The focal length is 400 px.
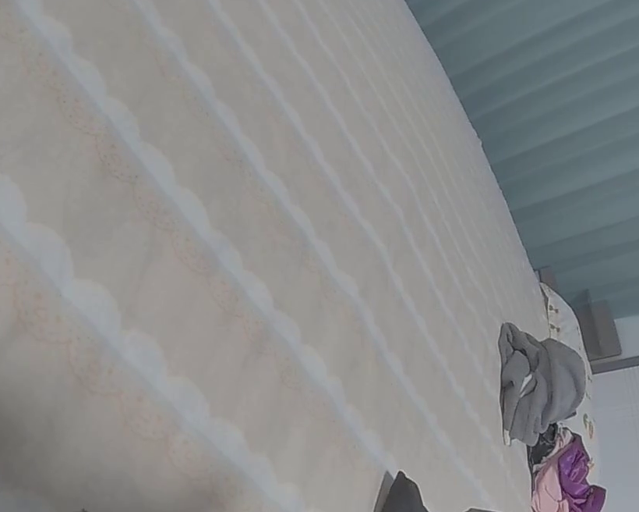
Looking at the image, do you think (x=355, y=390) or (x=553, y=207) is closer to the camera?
(x=355, y=390)

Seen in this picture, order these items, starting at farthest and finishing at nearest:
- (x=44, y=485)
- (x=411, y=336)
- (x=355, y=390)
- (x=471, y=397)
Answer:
1. (x=471, y=397)
2. (x=411, y=336)
3. (x=355, y=390)
4. (x=44, y=485)

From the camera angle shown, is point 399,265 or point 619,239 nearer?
point 399,265

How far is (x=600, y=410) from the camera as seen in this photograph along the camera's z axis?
4.209 ft

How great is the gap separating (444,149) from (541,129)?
3.197 ft

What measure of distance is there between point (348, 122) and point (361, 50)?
0.628ft

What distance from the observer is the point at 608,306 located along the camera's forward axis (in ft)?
5.569

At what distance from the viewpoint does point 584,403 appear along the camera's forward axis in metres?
0.984

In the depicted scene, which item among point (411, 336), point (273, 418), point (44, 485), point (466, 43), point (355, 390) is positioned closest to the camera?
point (44, 485)

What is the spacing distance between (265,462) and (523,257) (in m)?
1.265

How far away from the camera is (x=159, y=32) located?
0.227 m

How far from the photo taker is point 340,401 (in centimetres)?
25.3

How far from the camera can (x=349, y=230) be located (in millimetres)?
330

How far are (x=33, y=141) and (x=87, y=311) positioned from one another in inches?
3.01

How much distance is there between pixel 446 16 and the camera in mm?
1352

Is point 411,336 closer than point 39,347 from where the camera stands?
No

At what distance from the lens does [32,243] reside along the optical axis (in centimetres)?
13.2

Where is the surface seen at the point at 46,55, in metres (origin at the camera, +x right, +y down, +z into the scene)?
(-0.125, -0.100, 0.160)

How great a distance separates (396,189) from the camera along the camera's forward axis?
44.5cm

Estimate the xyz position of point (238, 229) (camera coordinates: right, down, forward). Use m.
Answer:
(-0.046, -0.016, 0.228)

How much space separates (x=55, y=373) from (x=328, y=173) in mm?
257

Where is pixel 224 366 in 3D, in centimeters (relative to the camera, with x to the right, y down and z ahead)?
(-4.6, 5.3, 18.8)

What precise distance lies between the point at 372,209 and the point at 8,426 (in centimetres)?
32.8
